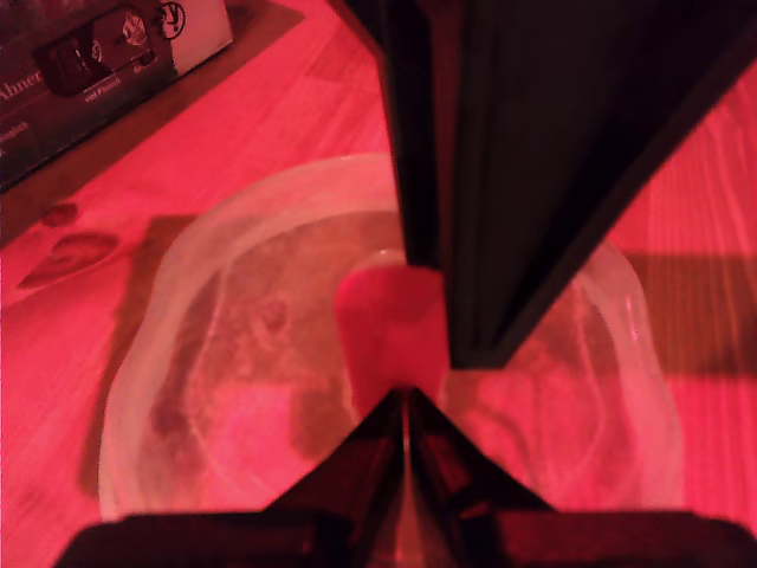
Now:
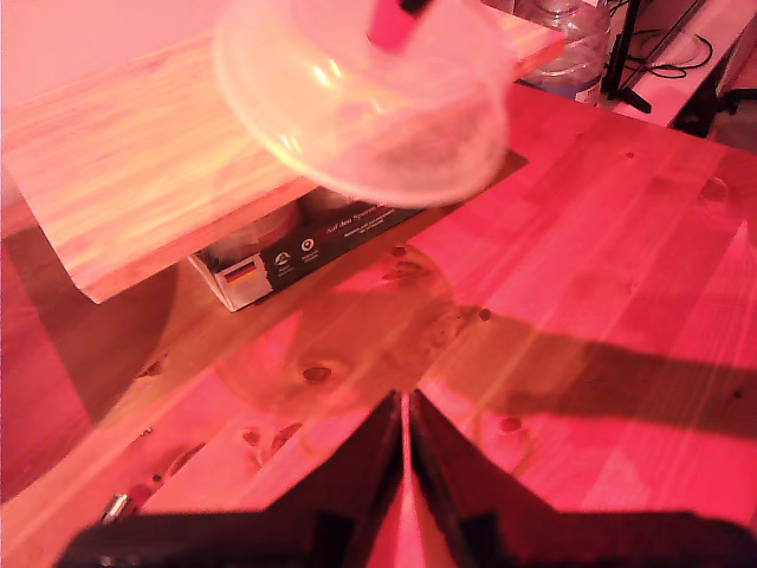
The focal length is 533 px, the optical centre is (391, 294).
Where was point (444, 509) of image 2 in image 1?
on the gripper
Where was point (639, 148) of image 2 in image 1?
out of view
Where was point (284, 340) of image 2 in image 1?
out of view
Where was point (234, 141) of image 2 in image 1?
out of view
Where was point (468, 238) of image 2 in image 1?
[215, 162]
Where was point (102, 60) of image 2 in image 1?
out of view
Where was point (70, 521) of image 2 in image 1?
out of view
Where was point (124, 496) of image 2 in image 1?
out of view
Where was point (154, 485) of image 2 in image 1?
out of view
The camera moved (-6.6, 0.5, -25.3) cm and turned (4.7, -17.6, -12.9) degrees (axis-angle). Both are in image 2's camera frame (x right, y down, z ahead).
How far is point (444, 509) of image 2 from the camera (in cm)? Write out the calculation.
In image 1: it moves with the camera, so can't triangulate
Depth ~ 8.3 cm
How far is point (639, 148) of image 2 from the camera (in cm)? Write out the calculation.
In image 1: out of view, so can't triangulate
Depth ~ 60.2 cm
